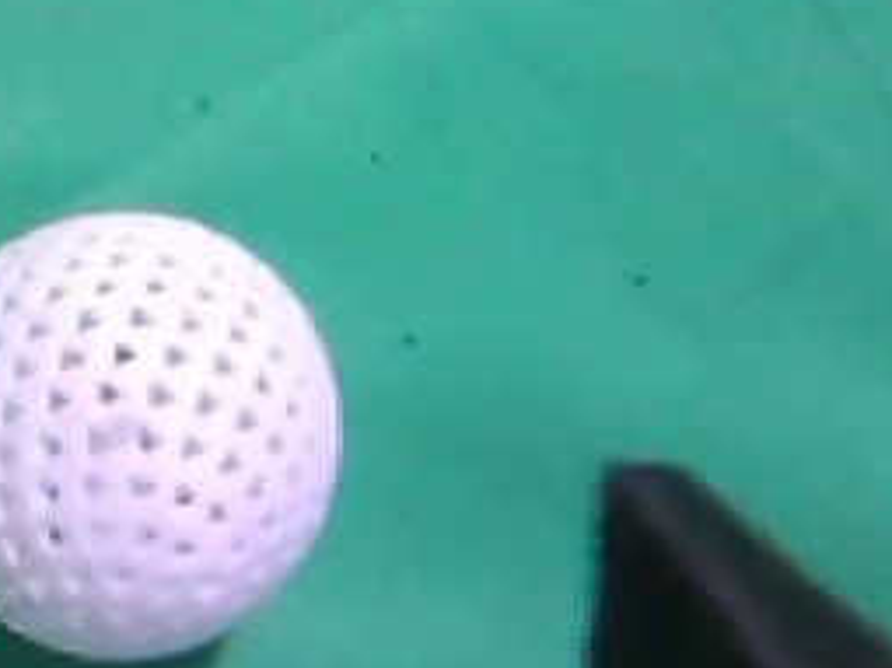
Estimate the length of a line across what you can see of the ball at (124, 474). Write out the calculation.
Physical size ~ 3.8 cm
Edges: (124, 215), (124, 659)
Size in the image = 659 - 215 = 444 px
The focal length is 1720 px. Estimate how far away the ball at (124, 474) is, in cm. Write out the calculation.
Distance from the camera = focal length * physical size / size in the image = 1720 * 3.8 / 444 = 14.7 cm
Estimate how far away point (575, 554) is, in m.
0.185
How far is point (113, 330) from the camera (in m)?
0.143
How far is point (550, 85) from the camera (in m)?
0.185
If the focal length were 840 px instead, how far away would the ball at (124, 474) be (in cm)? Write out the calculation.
Distance from the camera = focal length * physical size / size in the image = 840 * 3.8 / 444 = 7.2 cm
